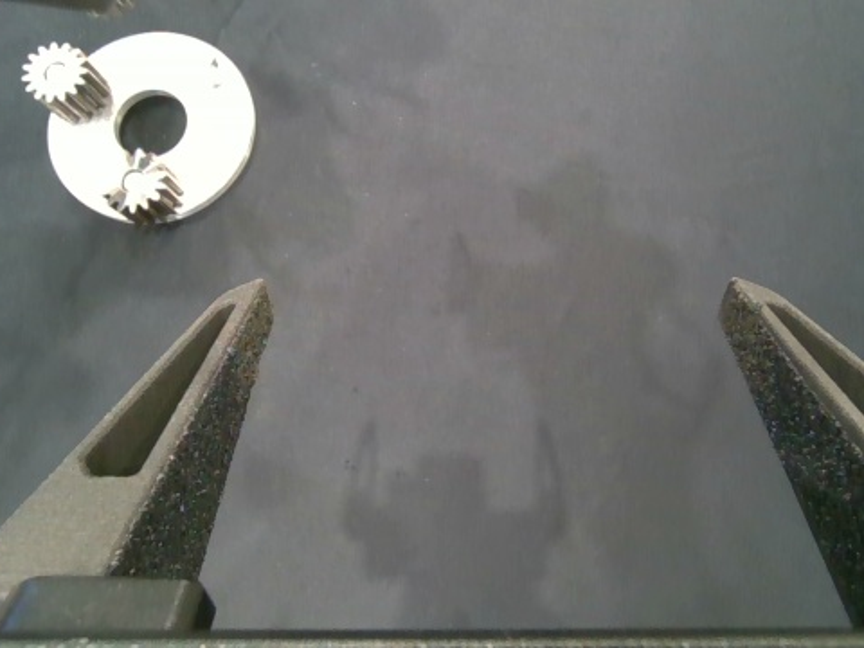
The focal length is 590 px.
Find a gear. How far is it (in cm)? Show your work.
Pixel: (63, 80)
Edge pixels: (45, 103), (87, 61)
Apparent span = √((87 − 45)² + (103 − 61)²) = 59 px
Real span ≈ 3.8 cm
Depth = focal length × real span ÷ apparent span = 590 × 3.8 ÷ 59 = 38.0 cm
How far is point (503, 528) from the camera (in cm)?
35.0
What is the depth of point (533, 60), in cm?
40.6
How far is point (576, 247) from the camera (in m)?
0.38
